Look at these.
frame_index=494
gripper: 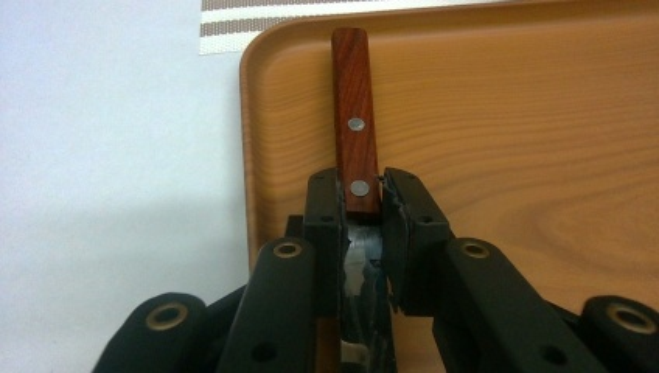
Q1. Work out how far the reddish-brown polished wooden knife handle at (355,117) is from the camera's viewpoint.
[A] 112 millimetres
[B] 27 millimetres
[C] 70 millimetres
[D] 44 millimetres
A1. A

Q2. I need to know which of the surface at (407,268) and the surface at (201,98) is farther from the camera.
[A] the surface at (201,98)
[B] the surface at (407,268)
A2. A

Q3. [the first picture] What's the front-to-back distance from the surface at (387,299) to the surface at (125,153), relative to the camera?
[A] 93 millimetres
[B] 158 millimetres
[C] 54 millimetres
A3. C

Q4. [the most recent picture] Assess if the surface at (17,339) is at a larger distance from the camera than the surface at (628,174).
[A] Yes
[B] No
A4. B

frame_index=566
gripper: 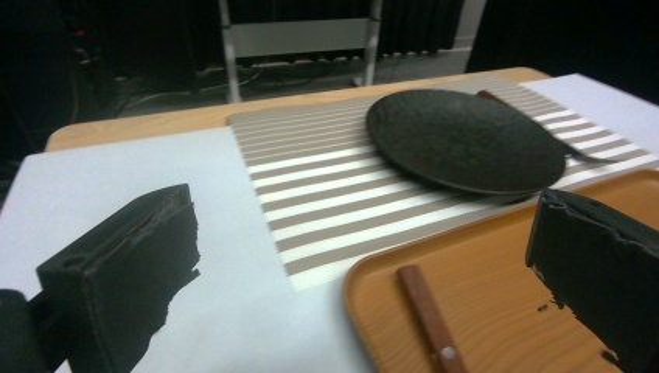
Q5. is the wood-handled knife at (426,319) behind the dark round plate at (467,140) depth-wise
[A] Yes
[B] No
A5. B

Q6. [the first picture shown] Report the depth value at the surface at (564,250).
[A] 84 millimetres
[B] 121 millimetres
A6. B

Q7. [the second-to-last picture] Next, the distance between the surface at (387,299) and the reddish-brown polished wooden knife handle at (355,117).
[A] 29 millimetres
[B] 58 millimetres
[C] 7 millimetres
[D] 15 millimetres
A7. B

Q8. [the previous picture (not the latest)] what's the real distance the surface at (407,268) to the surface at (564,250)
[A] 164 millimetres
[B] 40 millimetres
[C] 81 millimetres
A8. C

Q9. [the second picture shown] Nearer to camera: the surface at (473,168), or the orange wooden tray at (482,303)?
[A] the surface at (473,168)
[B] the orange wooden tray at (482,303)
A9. B

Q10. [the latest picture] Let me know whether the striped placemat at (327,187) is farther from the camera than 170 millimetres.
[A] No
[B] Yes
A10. B

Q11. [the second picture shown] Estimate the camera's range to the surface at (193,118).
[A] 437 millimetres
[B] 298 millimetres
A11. A

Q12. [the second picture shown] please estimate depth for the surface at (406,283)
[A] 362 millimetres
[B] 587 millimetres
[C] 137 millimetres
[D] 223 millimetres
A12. D

